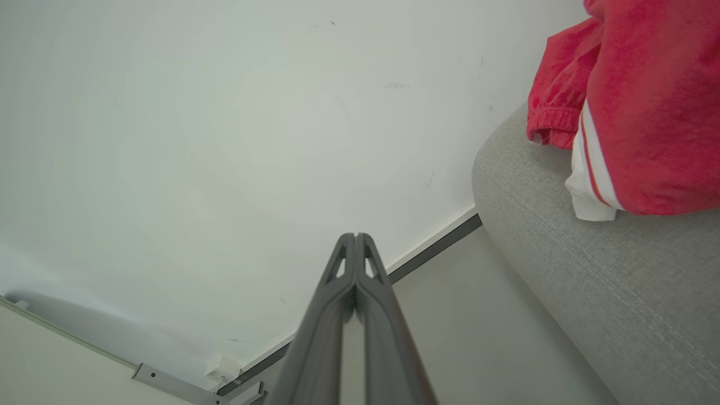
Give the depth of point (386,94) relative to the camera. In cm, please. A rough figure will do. 56 cm.
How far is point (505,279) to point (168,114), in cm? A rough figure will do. 80 cm.
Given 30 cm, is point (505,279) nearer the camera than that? No.
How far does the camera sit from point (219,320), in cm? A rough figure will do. 89 cm.
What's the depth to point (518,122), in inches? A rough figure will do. 13 in.
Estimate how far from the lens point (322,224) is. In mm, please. 714 mm.
